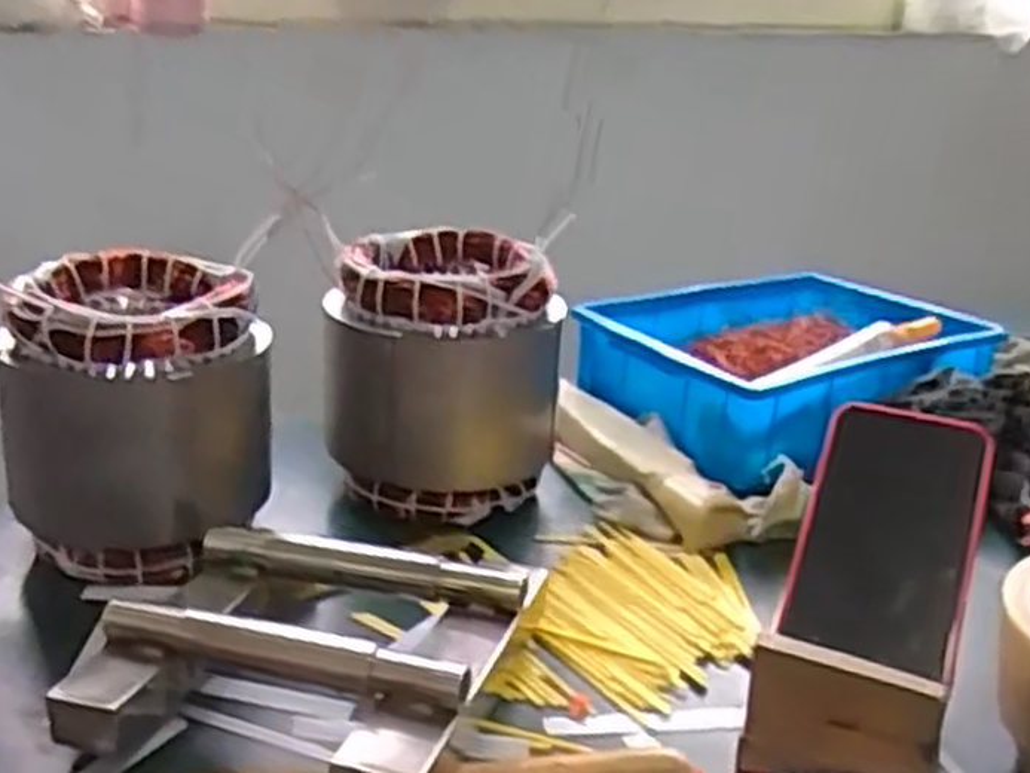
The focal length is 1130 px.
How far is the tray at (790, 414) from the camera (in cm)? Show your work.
Endpoints: (576, 385), (1008, 333)
Actual span ≈ 33.9 cm
Span in the image = √((1008 − 576)² + (385 − 333)²) = 435 px
Depth = focal length × actual span / span in the image = 1130 × 33.9 / 435 = 88.1 cm
